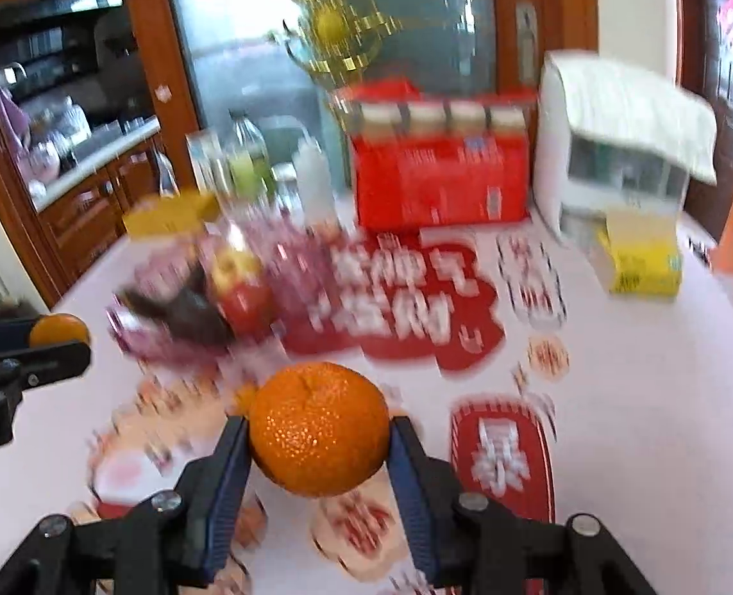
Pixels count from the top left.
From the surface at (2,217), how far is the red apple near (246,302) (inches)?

47.4

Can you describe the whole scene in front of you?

I'm looking across a pale tabletop decorated with red patches and Chinese characters, with an orange between the jaws in front of me. A pink fruit bowl, a red package, bottles and yellow boxes are on the table. Behind it are a glass door and a kitchen area with wooden cabinets.

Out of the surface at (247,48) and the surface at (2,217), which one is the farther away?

surface at (2,217)

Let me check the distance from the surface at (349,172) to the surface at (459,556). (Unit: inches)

30.5

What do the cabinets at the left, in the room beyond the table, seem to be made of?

They seem to be made of reddish-brown wood.

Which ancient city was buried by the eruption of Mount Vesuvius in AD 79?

Pompeii was buried by that eruption, along with nearby towns such as Herculaneum.

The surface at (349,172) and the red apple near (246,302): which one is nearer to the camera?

red apple near (246,302)

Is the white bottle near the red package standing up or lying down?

The white bottle is standing upright.

